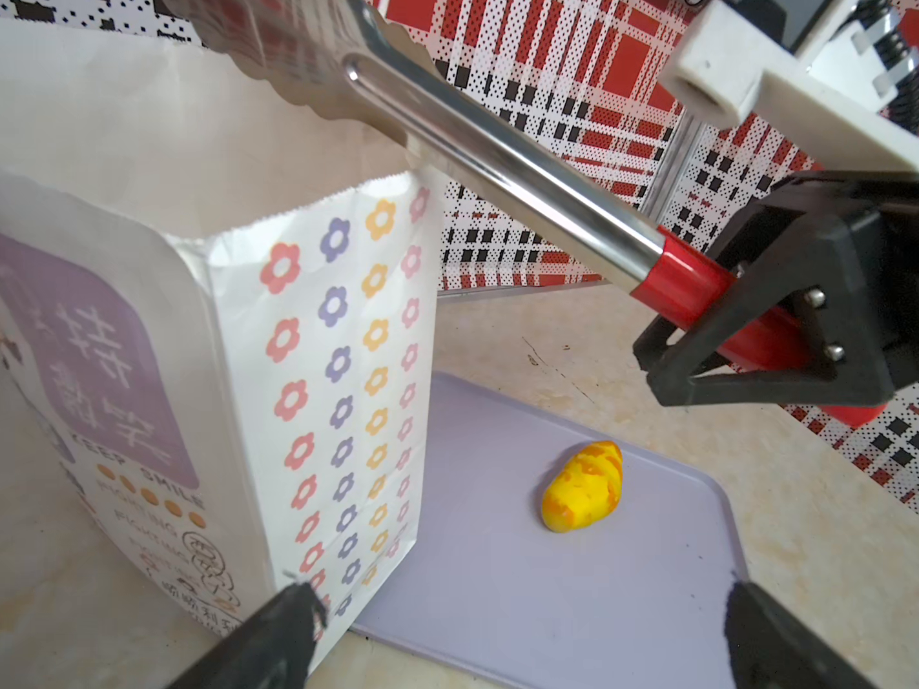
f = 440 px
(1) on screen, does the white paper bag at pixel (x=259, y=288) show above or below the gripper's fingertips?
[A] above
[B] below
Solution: [A]
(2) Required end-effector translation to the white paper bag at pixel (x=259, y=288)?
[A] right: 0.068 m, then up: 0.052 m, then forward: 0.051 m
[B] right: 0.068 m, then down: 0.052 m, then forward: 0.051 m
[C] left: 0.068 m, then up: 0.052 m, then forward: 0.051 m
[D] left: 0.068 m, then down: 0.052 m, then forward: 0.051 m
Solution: [C]
